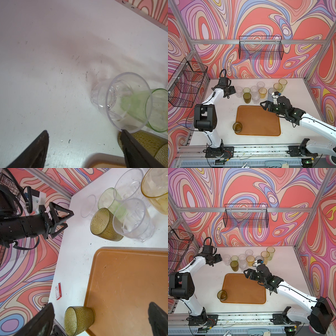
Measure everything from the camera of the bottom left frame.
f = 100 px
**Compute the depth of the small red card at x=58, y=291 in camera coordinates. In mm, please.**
It's roughly 560 millimetres from the lens.

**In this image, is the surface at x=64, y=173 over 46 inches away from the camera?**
No

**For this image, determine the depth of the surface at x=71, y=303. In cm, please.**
The surface at x=71, y=303 sits about 46.2 centimetres away.

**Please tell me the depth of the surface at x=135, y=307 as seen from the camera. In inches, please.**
Looks like 9.6 inches.

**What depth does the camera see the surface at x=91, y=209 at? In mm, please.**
The depth is 508 millimetres.

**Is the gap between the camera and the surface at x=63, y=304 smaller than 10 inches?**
No

